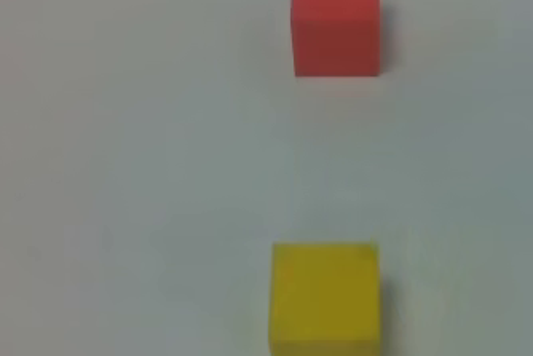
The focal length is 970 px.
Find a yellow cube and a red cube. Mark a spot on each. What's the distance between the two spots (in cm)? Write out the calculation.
Yellow cube: at (324, 310), depth ≈ 35.0 cm
Red cube: at (335, 11), depth ≈ 43.2 cm
Difference in the image plane ≈ 12.3 cm
Depth difference = 43.2 - 35.0 = 8.2 cm
Straight-line distance = √(difference in the image plane² + depth difference²) = √(12.3² + 8.2²) = 14.8 cm
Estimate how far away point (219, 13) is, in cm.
48.8
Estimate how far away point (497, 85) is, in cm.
46.5
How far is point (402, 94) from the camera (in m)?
0.46
